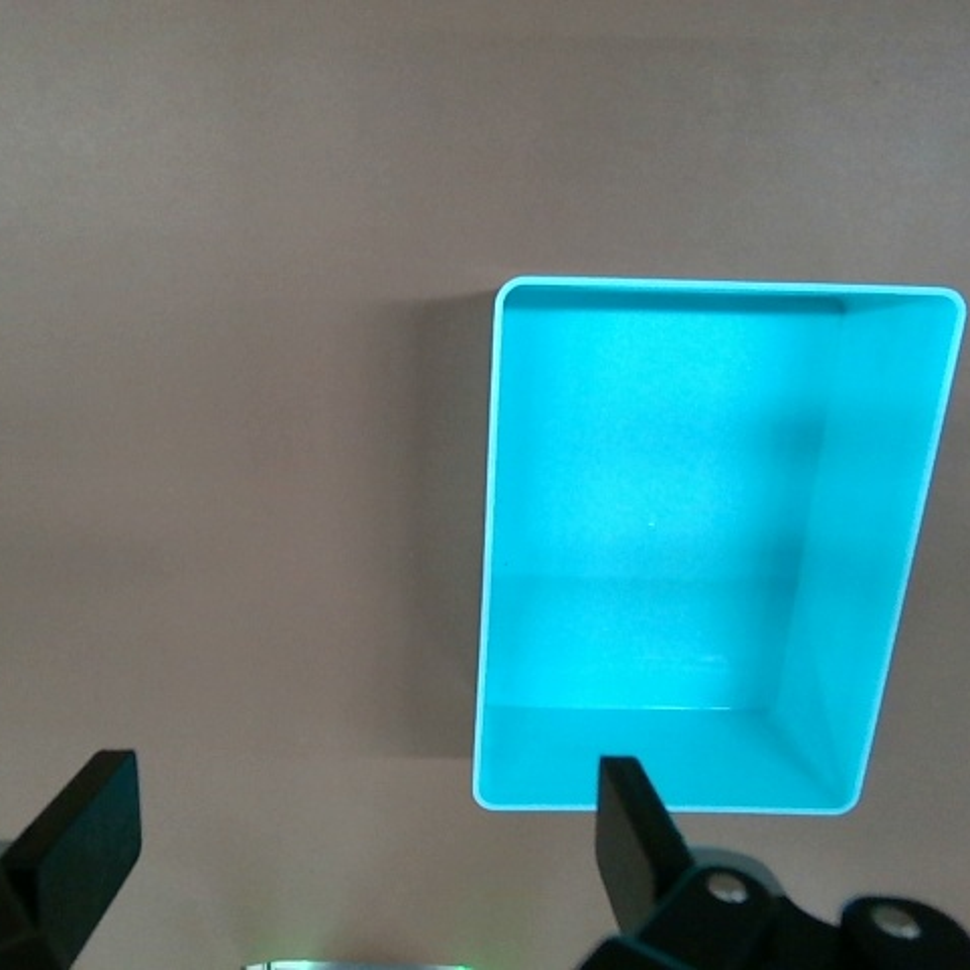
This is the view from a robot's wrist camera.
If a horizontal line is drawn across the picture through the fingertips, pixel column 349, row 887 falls below it.
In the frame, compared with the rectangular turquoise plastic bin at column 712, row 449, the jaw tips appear lower.
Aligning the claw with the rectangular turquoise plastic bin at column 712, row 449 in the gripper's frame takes 20.2 cm right and 4.4 cm up.
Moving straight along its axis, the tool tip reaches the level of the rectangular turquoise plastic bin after 35.6 cm.
